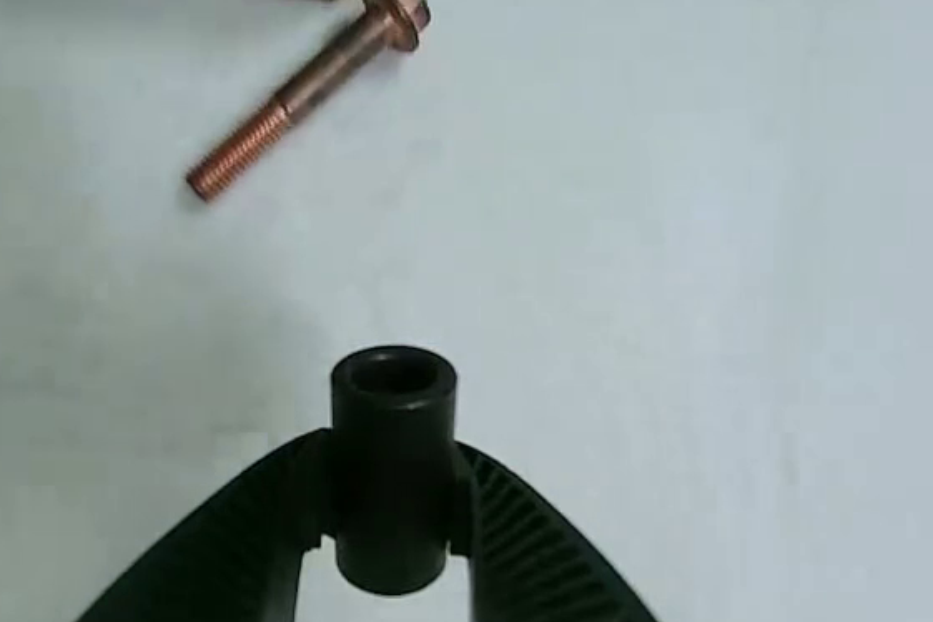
Teleop here, how wide is the black sleeve near (396,454) so I can set the jaws? (Unit: metres) Tell me briefly.

0.022 meters or so.

The black sleeve near (396,454) — how long is it? (Unit: metres) Tell me briefly.

Maybe 0.042 meters.

how far away is the black sleeve near (396,454) from the loose copper bolt near (305,88)
(Unit: metres) Tell me briefly.

Roughly 0.113 meters in a straight line.

Find the depth of the black sleeve near (396,454). (Unit: metres) Tell me briefly.

I'd estimate 0.116 meters.

